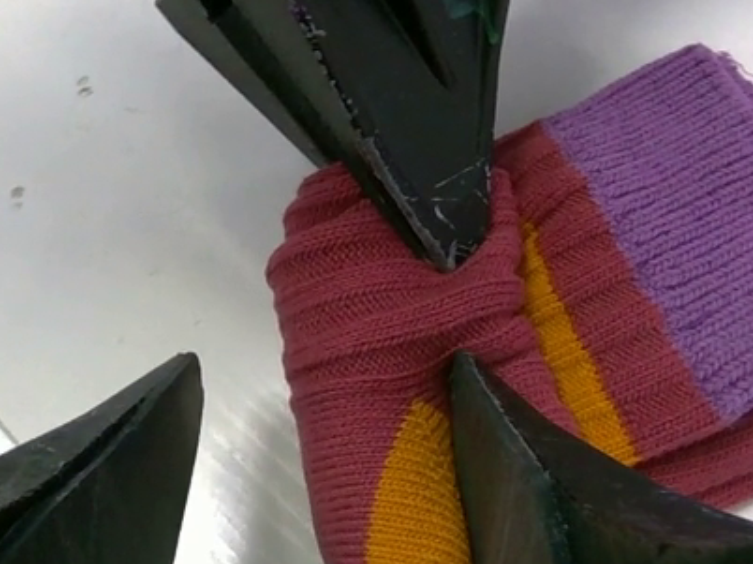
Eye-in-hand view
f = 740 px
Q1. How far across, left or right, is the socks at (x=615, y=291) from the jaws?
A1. 5.9 cm to the right.

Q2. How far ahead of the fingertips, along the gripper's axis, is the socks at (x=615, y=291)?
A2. 1.3 cm.

